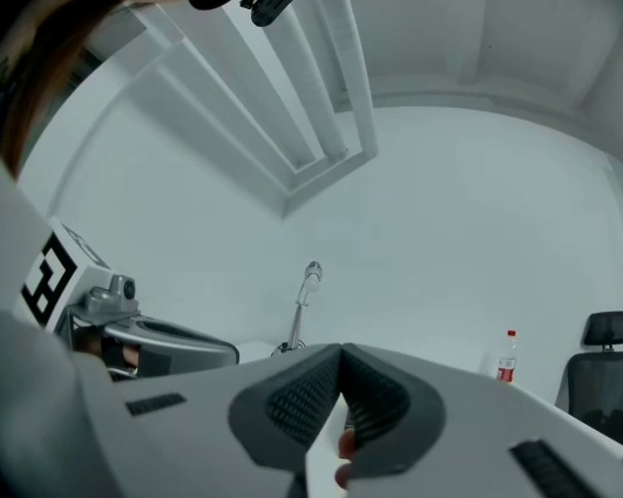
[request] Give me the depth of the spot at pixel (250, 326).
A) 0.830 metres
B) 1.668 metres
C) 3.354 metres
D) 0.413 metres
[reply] A
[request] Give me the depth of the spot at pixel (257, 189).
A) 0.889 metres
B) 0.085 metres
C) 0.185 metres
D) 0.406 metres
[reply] A
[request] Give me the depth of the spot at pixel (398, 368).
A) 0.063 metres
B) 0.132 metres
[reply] A
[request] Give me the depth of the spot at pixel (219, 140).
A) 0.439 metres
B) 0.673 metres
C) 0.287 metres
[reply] B
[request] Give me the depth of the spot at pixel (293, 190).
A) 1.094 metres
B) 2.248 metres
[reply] A
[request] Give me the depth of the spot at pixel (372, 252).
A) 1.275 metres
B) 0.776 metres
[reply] B
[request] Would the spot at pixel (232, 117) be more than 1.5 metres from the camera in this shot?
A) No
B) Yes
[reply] A
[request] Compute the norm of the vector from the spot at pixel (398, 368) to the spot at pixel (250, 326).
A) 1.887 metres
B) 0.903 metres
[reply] B
